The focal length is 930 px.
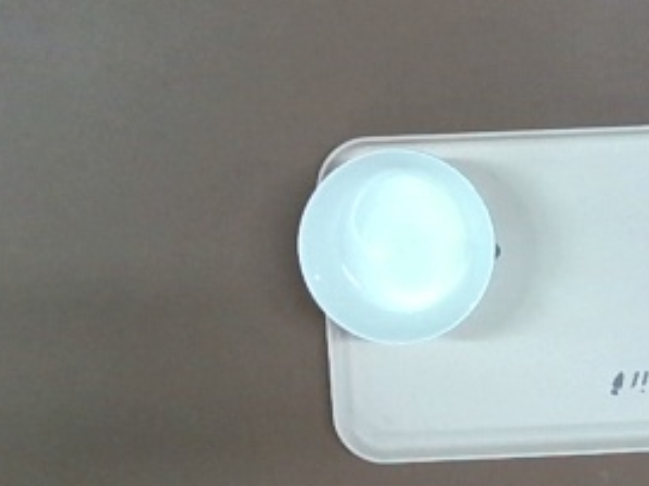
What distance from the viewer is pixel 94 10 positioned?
24.75 inches

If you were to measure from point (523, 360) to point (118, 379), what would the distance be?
10.81 inches

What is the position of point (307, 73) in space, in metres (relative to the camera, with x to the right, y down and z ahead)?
(-0.009, -0.110, 0.612)

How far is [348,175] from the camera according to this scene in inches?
22.78

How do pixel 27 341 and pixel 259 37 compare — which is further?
pixel 27 341

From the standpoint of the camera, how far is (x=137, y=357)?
65.3 centimetres

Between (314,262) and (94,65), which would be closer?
(314,262)

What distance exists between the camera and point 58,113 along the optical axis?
64.0 cm

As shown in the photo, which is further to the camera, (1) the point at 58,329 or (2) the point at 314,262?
(1) the point at 58,329

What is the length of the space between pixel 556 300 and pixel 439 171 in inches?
4.83

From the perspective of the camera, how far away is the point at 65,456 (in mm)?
670

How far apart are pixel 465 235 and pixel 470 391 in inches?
4.43

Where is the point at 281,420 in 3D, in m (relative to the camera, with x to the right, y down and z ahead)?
(-0.028, 0.121, 0.644)

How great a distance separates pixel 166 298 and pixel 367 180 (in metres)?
0.163

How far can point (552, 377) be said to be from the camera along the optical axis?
611mm

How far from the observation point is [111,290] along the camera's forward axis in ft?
2.133

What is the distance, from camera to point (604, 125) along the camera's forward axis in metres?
0.587

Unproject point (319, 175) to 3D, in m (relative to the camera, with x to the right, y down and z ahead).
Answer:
(-0.001, -0.044, 0.618)

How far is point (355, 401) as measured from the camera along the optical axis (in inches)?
24.91

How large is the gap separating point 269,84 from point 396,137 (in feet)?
0.291

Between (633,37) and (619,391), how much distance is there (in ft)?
0.771
